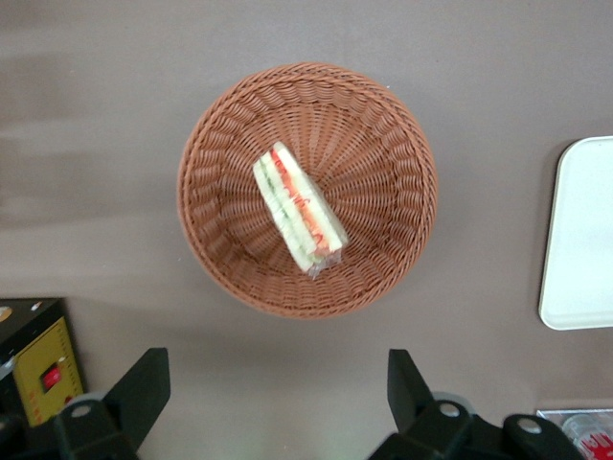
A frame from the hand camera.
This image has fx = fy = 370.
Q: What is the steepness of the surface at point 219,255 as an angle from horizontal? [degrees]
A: 62
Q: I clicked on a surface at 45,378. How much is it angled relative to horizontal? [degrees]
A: 88
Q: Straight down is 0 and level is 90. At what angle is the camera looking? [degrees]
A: 17
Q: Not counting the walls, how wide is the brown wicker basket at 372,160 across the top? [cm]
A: 27.2
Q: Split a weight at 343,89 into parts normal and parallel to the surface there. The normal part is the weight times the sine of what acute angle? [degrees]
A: 24
